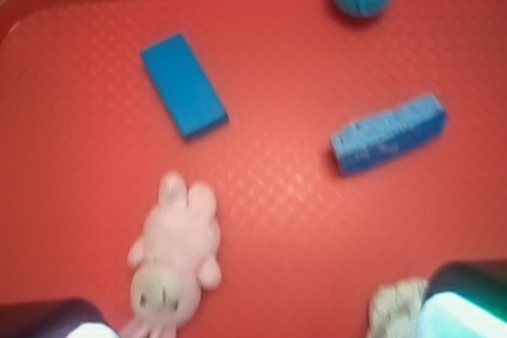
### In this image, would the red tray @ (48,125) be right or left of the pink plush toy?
left

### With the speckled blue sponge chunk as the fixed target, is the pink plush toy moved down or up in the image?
up

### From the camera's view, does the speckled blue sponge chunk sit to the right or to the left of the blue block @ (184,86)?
right

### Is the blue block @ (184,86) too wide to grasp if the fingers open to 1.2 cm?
yep

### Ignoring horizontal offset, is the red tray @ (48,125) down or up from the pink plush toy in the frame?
up

